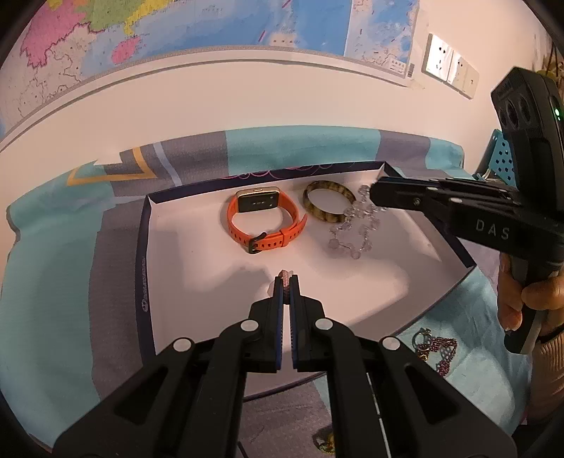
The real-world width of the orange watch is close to 67 millimeters.
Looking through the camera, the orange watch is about 205 millimeters away.
